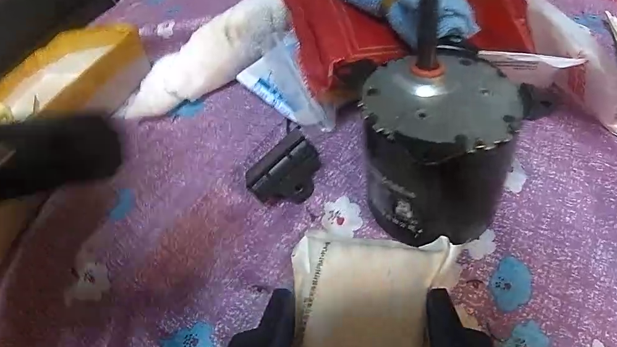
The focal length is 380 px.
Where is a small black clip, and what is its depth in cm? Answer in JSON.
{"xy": [281, 169], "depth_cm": 15.6}
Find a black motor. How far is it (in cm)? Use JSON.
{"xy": [437, 167], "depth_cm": 11.5}
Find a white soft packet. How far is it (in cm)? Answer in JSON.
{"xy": [363, 340], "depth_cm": 11.6}
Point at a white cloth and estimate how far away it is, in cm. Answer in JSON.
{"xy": [214, 54], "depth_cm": 20.9}
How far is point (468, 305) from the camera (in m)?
0.132
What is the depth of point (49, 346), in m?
0.120
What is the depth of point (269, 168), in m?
0.157
